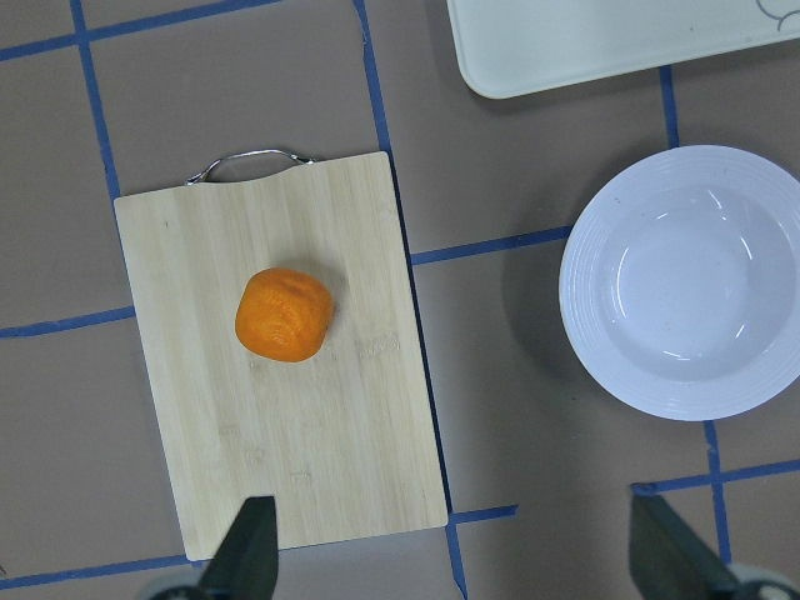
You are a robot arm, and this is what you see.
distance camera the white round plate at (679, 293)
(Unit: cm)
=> approx. 49.4 centimeters
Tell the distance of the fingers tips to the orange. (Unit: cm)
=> approx. 30.7 centimeters
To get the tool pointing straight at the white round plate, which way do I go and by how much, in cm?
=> right by 22.3 centimeters / up by 2.9 centimeters
